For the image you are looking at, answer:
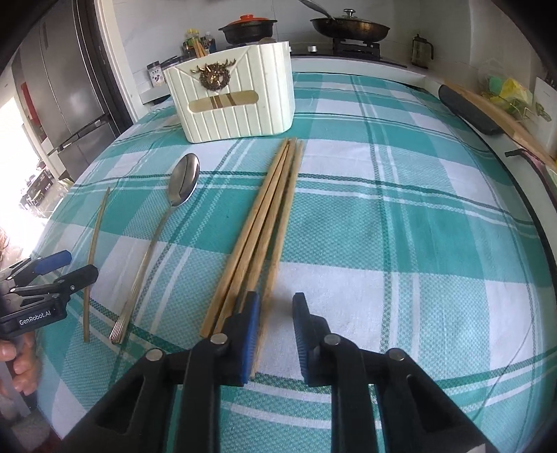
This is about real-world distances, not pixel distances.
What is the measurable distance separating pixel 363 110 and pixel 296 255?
301mm

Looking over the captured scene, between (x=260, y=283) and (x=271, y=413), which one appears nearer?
(x=271, y=413)

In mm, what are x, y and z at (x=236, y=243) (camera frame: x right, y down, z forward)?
(-28, 2, 154)

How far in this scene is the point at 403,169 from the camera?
19.0 centimetres

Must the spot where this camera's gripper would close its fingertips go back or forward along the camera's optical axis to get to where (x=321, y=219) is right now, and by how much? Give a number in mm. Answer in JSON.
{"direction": "forward", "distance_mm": 34}

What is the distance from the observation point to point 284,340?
0.374ft

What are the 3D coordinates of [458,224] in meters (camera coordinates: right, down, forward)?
(0.167, -0.015, 0.141)

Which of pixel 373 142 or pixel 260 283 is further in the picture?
pixel 373 142

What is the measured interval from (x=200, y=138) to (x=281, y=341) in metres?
0.273

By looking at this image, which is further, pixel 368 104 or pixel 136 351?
pixel 368 104

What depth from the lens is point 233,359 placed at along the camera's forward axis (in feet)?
0.229

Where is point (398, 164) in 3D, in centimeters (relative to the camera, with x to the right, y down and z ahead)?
(13.5, -8.4, 19.6)

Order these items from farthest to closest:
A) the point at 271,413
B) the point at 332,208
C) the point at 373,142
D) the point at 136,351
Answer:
the point at 373,142, the point at 332,208, the point at 136,351, the point at 271,413

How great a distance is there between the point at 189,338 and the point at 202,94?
25.9 centimetres

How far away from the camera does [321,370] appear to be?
6.7 cm

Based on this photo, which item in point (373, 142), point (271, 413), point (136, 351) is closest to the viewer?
point (271, 413)

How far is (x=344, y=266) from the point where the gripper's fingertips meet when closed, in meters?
0.050

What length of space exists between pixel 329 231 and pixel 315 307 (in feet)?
0.191

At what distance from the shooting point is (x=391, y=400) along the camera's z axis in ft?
0.157

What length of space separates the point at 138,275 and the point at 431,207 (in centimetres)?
26.5

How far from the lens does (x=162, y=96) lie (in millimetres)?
583

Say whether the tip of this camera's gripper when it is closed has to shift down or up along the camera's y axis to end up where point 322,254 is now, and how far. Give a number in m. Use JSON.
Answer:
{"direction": "up", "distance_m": 0.028}

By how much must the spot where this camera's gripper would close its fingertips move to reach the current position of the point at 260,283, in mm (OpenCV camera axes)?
(-10, -10, 5)

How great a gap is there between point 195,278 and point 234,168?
129mm

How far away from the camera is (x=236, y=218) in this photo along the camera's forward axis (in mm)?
174

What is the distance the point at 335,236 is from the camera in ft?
0.496

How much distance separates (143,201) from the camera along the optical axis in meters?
0.210
